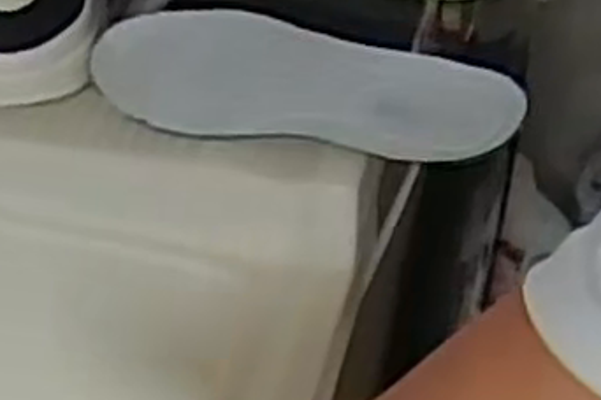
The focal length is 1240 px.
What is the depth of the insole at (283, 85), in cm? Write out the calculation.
Opposite edges: (91, 59), (525, 110)
True size ≈ 23.0 cm
Size in the image = sqrt((525 - 91)^2 + (110 - 59)^2) = 437 px
Depth = focal length * true size / size in the image = 1240 * 23.0 / 437 = 65.3 cm
